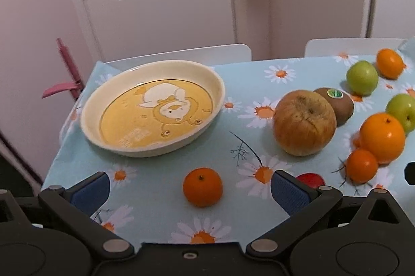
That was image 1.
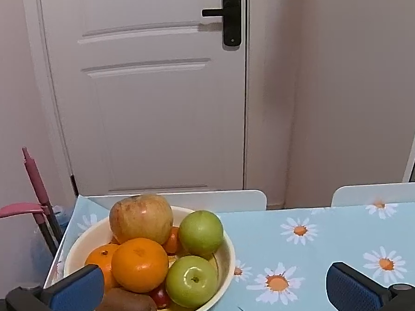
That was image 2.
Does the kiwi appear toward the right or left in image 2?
Left.
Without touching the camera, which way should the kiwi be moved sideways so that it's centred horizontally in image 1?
Left.
